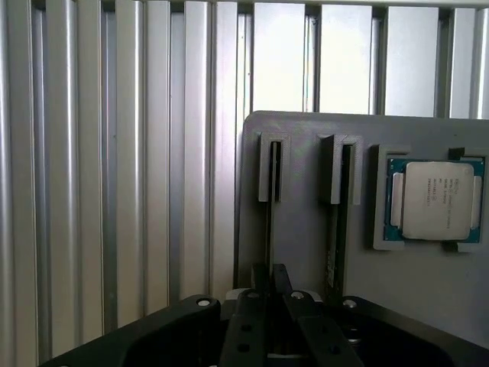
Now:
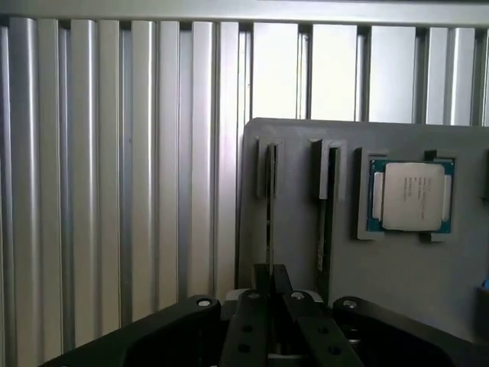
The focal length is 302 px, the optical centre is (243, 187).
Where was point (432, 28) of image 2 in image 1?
[457, 9]
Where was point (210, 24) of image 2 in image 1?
[205, 4]
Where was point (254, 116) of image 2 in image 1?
[254, 109]
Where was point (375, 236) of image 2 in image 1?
[394, 246]
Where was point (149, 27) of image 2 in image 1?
[135, 7]
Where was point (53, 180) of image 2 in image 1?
[26, 182]
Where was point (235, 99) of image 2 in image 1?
[234, 90]
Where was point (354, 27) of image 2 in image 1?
[369, 7]
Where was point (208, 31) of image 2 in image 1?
[203, 13]
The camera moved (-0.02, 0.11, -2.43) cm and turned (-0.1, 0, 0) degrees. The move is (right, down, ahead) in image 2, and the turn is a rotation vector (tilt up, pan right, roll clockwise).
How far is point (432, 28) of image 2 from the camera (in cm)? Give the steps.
In image 1: (457, 9)
Lens distortion: small
Corrected for the turn = (457, 9) rotated by (0.1, 0, 0) degrees = (457, 8)
Parallax in x = 457 - 432 = 25 px
Pixels from centre = 457 - 243 = 214 px
Depth = (focal length * move right - pixels from centre * move ahead) / parallax = (302 * (-0.02) - 214 * (-2.43)) / 25 = (-6.04 - (-520.02)) / 25 = 513.98 / 25 = 20.6 cm
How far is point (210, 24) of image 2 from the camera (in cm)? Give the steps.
In image 1: (205, 4)
Lens distortion: small
Corrected for the turn = (205, 4) rotated by (0.1, 0, 0) degrees = (205, 3)
Parallax in y = 3 - 24 = -21 px
Pixels from centre = 3 - 187 = -184 px
Depth = (focal length * move down - pixels from centre * move ahead) / parallax = (302 * 0.11 - (-184) * (-2.43)) / (-21) = (33.22 - 447.12) / (-21) = -413.9 / (-21) = 19.7 cm
